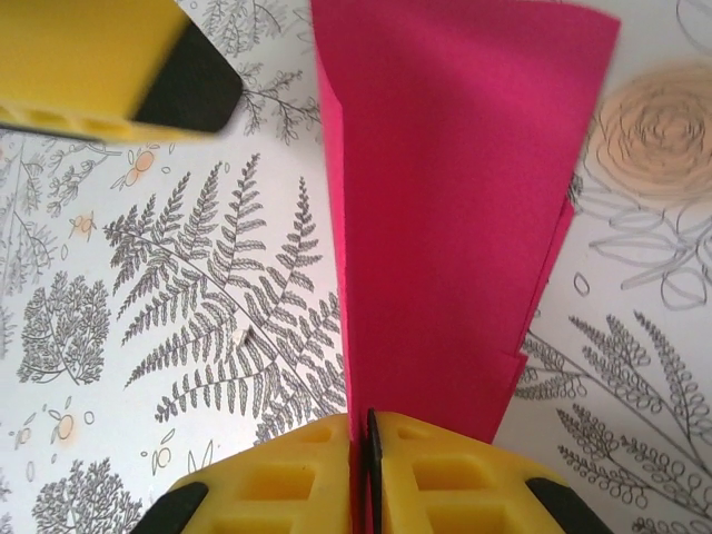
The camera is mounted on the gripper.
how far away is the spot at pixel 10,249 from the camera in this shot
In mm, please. 241 mm
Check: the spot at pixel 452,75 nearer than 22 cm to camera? yes
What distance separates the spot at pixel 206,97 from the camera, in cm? 10.1 cm
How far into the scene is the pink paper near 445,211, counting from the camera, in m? 0.123 m
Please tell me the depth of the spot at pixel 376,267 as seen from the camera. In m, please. 0.119 m
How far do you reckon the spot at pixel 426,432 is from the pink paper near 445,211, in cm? 6.5 cm
